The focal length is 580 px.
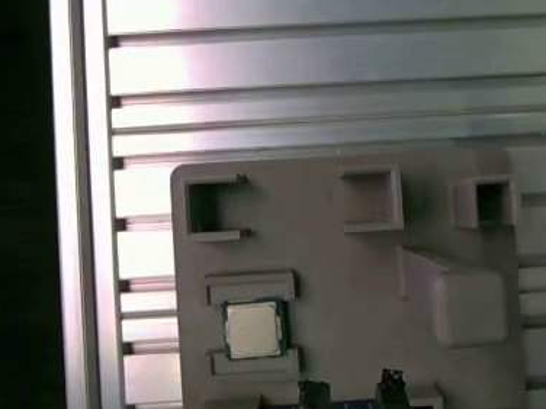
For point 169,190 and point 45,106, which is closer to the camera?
point 169,190

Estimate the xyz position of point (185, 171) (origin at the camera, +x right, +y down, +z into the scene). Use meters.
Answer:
(-0.055, -0.021, 0.372)

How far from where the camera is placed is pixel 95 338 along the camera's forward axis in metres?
0.387

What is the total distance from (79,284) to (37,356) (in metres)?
0.979

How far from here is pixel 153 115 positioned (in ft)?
1.243

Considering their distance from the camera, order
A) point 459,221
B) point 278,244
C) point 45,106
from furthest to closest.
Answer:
point 45,106, point 278,244, point 459,221

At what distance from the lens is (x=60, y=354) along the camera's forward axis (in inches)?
49.09

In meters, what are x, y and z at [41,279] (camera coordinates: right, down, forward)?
(-0.482, 0.155, 1.249)

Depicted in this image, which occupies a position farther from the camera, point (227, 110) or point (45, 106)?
point (45, 106)

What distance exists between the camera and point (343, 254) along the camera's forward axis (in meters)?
0.364

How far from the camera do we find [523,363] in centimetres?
36.0

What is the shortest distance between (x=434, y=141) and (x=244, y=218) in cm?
13.3

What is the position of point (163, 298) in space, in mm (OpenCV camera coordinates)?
(-70, 60, 379)

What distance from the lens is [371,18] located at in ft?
1.209

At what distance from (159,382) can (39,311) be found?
0.968 metres

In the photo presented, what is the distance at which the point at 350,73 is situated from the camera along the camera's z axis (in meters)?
0.370

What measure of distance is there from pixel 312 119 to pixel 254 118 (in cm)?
3.8

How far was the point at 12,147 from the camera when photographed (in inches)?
49.28

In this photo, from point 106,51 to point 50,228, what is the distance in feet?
3.119

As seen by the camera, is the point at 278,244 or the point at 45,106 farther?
the point at 45,106

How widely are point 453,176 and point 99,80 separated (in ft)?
0.779

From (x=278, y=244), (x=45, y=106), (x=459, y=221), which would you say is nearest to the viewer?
(x=459, y=221)

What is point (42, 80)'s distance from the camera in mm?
1246
